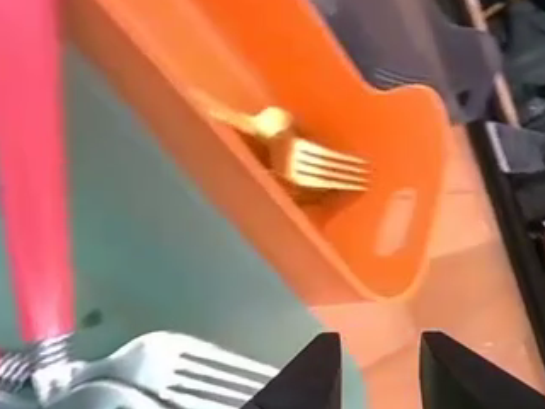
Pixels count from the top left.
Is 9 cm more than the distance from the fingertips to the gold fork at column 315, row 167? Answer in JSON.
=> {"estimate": false}
